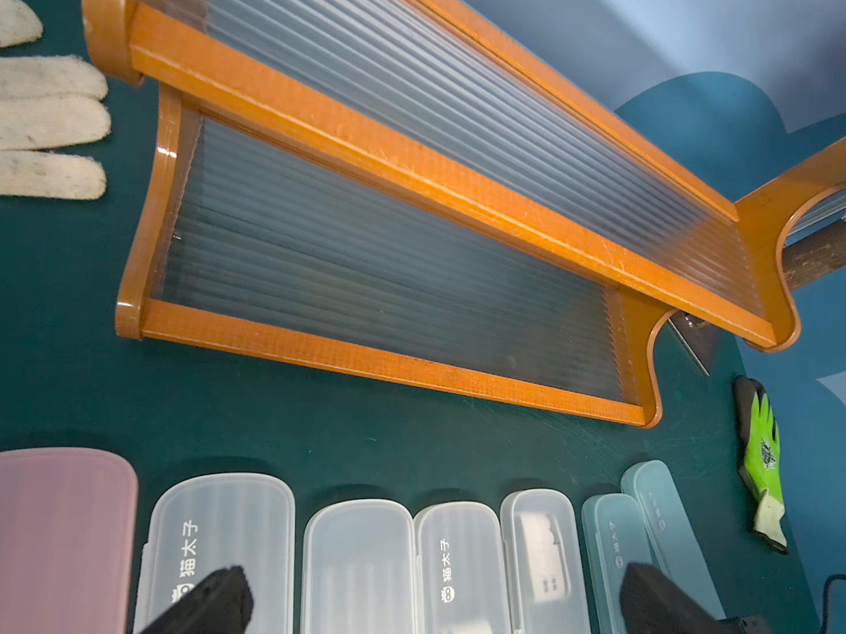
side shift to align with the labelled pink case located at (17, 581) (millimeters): left: 187
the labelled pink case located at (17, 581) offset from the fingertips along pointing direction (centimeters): 4.9
